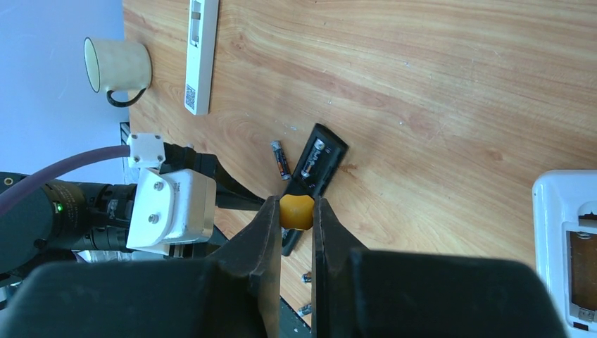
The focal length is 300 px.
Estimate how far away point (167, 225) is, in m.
0.18
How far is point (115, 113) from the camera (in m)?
0.72
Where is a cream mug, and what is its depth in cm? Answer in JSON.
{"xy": [120, 67], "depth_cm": 49.8}
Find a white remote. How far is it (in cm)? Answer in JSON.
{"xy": [200, 56], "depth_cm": 37.2}
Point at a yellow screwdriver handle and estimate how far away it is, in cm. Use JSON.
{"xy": [296, 213], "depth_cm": 12.5}
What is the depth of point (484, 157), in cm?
18.5
